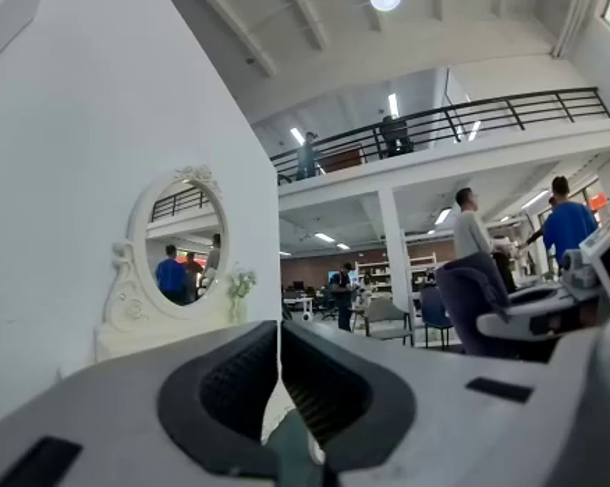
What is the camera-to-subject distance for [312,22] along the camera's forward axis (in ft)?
9.50

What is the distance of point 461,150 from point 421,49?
2.50 meters

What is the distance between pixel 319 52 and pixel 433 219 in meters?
4.71

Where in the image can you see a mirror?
(177,252)

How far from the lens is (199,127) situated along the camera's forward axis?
959 millimetres

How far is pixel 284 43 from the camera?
334.2 cm

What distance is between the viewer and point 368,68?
347.8 centimetres

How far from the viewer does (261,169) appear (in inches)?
61.84

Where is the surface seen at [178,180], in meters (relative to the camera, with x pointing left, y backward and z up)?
(0.563, -0.803, 0.277)

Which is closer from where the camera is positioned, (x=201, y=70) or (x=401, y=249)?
(x=201, y=70)

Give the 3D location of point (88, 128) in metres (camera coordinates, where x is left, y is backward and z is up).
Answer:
(0.756, -0.433, 0.388)

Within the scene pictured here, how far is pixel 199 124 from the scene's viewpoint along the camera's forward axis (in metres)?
0.96

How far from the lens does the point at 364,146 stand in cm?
356.4

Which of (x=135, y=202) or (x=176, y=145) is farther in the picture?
(x=176, y=145)

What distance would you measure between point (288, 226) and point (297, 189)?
4.939ft

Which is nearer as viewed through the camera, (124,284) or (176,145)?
(124,284)

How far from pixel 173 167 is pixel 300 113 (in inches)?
184.50

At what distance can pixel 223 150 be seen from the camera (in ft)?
3.76
